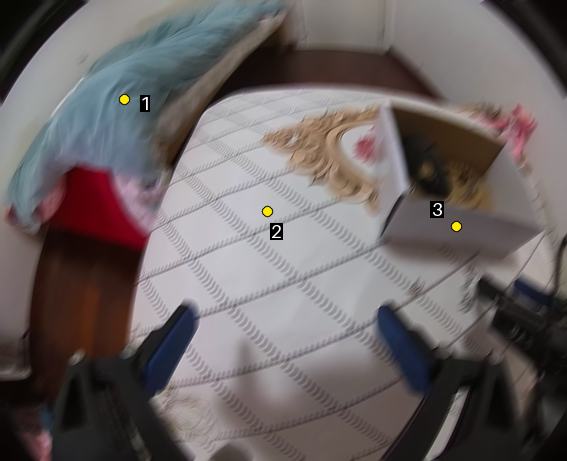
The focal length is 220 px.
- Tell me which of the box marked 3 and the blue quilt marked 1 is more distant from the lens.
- The blue quilt
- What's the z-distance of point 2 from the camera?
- Around 21.1 centimeters
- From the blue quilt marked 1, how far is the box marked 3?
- Around 45.7 centimeters
